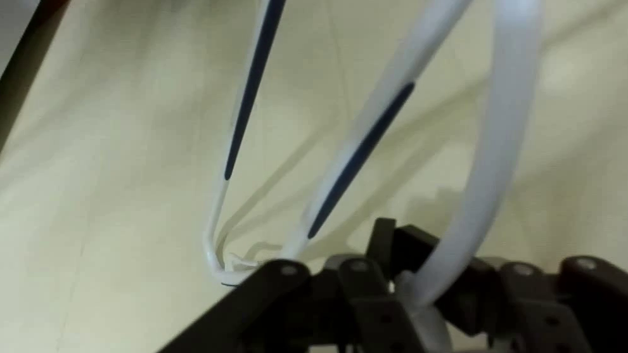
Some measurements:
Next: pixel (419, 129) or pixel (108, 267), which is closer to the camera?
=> pixel (419, 129)
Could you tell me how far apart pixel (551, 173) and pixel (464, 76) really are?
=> 0.093 metres
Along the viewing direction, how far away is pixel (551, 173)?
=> 0.242 metres
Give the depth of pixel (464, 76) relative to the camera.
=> 0.305 metres
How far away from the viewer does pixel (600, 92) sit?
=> 0.248 metres
